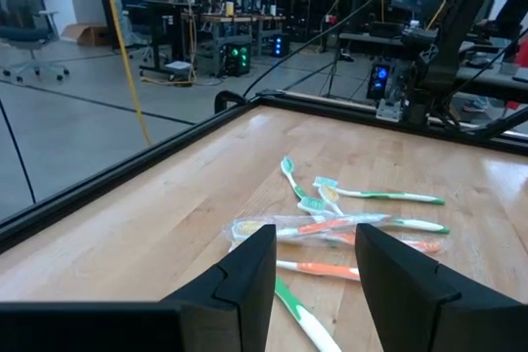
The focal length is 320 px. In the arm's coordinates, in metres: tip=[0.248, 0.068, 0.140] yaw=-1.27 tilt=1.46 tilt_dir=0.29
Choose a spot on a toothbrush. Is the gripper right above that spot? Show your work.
Toothbrush: pixel (323, 181)
Spot straight below the gripper: below the picture
Offset right in the picture ≈ 0.051 m
Offset up in the picture ≈ 0.298 m
Picture right, in the arm's axes = (cos(yaw), sin(yaw)) = (cos(-1.27), sin(-1.27)) = (0.296, -0.955)
Picture up, in the arm's axes = (-sin(yaw), cos(yaw)) = (0.955, 0.296)
Move = offset right × picture right + offset up × picture up = 0.051 × (0.296, -0.955) + 0.298 × (0.955, 0.296) = (0.300, 0.040) m
Goal = tip + move = (0.248, 0.068) + (0.300, 0.040) = (0.548, 0.108) m
Distance to move = √(0.300² + 0.040²) = 0.303 m
Lined up (within 0.02 m)? 0.303 ≥ 0.02, so no
